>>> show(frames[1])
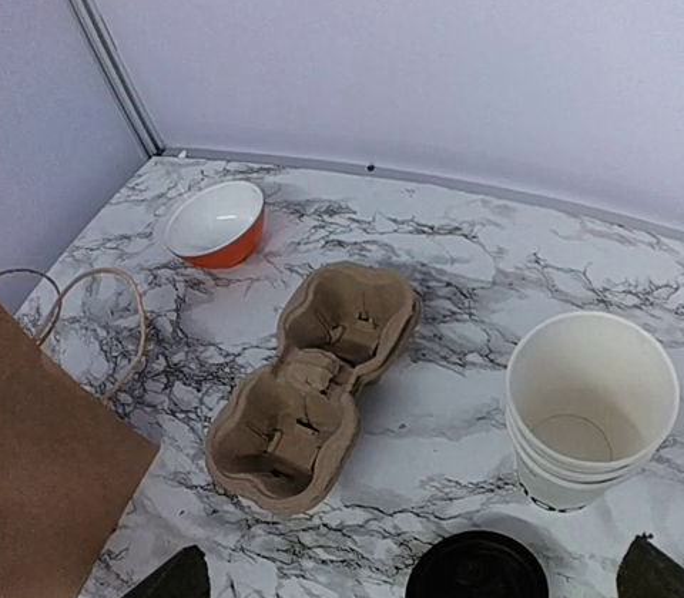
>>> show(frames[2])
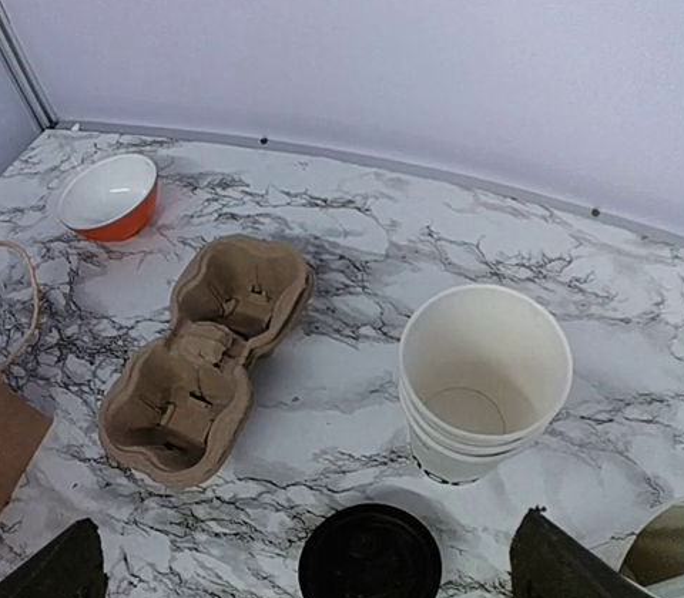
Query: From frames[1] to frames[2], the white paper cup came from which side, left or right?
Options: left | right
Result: right
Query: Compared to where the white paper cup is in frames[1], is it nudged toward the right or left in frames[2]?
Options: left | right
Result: left
